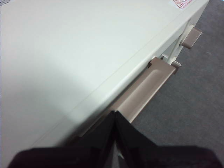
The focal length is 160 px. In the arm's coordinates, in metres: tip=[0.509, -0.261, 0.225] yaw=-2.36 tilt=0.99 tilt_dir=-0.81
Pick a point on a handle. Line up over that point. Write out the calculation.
Handle: pixel (143, 91)
Going straight down, the gripper lands at: (116, 123)
Offset right in the picture ≈ 0.028 m
Offset up in the picture ≈ 0.037 m
Picture right, in the arm's axes = (cos(yaw), sin(yaw)) = (cos(-2.36), sin(-2.36)) = (-0.710, -0.704)
Picture up, in the arm's axes = (-sin(yaw), cos(yaw)) = (0.704, -0.710)
Move = offset right · picture right + offset up · picture up = 0.028 · (-0.710, -0.704) + 0.037 · (0.704, -0.710) = (0.006, -0.046) m
New position = tip + move = (0.509, -0.261) + (0.006, -0.046) = (0.515, -0.307) m
Distance to move = √(0.006² + (-0.046)²) = 0.046 m
Lined up before moving (within 0.02 m)? 0.046 ≥ 0.02, so no
